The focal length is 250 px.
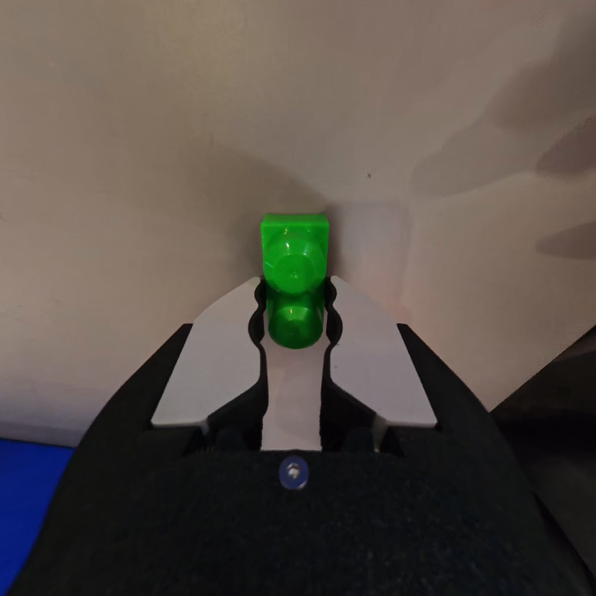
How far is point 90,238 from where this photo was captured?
0.13 metres

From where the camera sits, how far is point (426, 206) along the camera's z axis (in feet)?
0.42

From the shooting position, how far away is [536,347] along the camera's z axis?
0.18 m

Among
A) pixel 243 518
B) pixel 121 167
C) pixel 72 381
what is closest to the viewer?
pixel 243 518

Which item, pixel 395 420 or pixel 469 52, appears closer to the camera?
pixel 395 420

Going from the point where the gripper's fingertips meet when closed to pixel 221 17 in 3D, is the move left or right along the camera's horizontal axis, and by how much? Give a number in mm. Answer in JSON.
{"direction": "left", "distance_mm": 27}

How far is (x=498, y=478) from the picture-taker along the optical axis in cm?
5.2

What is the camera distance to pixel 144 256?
0.457 feet

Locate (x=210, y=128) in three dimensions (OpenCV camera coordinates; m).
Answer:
(-0.039, -0.075, 0.110)

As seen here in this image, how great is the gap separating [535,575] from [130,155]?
0.17 m

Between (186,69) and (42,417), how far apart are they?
10.97 inches

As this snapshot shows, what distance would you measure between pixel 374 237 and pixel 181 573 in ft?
0.45

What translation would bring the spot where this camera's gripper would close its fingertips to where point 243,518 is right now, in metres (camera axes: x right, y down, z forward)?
(-0.008, 0.048, -0.100)

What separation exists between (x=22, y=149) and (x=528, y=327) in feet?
0.98

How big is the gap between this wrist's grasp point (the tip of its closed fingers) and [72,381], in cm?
18.9

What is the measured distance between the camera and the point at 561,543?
221mm

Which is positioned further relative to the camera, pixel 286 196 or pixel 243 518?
pixel 286 196

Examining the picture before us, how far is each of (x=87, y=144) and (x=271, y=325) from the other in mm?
116

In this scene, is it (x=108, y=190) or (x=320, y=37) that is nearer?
(x=320, y=37)

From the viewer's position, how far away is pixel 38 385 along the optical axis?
0.19 m

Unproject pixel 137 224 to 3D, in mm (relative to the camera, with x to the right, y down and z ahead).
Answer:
(-84, -38, 131)

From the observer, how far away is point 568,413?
0.783ft

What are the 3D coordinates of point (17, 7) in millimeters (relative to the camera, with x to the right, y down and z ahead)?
(-101, -105, 90)

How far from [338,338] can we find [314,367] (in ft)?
0.34

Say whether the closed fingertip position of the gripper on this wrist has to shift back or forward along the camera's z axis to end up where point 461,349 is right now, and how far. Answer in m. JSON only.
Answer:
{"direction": "forward", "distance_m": 0.035}

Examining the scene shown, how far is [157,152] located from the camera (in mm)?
114

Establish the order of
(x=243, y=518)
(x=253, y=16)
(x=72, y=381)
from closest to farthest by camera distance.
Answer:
(x=243, y=518), (x=253, y=16), (x=72, y=381)
